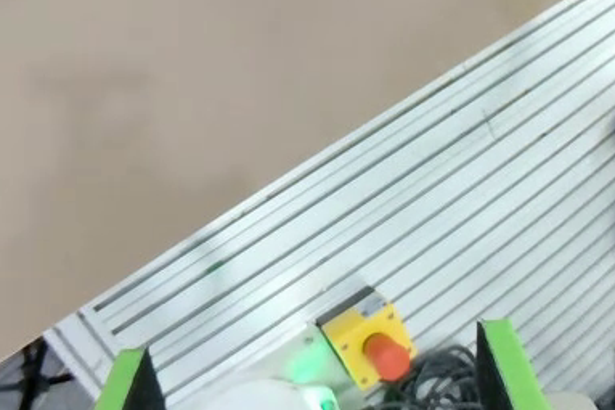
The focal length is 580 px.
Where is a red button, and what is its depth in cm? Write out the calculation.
Location: (390, 359)
Endpoints: (374, 335), (402, 375)
Size in the image = sqrt((402 - 374)**2 + (375 - 335)**2) = 49 px
Actual size ~ 4.9 cm
Distance from the camera = focal length * actual size / size in the image = 580 * 4.9 / 49 = 58.0 cm
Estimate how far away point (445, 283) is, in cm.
66.8
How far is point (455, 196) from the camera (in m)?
0.651
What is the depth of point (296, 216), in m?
0.596
